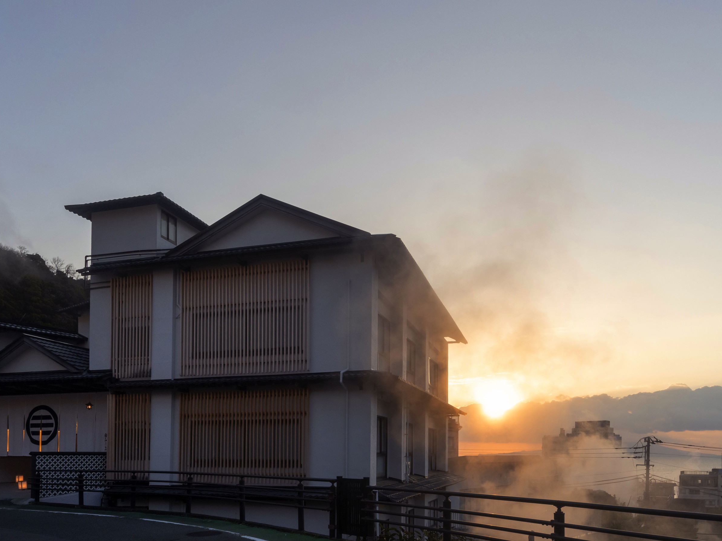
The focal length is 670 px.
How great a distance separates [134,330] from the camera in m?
20.1

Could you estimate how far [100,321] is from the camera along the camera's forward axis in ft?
67.6

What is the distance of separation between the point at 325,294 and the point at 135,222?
776cm

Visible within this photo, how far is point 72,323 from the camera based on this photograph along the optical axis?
2132 inches

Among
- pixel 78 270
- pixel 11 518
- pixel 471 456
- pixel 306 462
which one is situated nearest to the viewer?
pixel 11 518

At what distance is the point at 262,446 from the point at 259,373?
197cm

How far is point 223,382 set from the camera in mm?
18217

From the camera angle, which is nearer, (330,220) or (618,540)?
(330,220)

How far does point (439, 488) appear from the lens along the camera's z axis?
23098 millimetres

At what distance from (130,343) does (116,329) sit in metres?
0.66

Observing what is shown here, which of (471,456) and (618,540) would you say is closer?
(618,540)

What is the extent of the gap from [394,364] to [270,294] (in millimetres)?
5289

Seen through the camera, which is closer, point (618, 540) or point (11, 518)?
point (11, 518)

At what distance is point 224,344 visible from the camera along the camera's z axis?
19017 millimetres

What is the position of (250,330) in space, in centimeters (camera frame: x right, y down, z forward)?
(-311, 168, 1887)

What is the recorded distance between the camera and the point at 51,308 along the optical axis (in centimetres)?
5454

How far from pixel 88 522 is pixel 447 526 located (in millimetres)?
7814

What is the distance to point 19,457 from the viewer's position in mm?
24577

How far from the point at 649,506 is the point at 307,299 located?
58.8 meters

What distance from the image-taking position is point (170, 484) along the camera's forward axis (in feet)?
60.6

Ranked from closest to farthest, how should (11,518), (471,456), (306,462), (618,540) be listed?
1. (11,518)
2. (306,462)
3. (618,540)
4. (471,456)

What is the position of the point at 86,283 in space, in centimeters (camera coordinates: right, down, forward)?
(-1008, 47, 2482)

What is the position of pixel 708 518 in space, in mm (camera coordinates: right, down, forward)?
(3782, 2709, 7198)
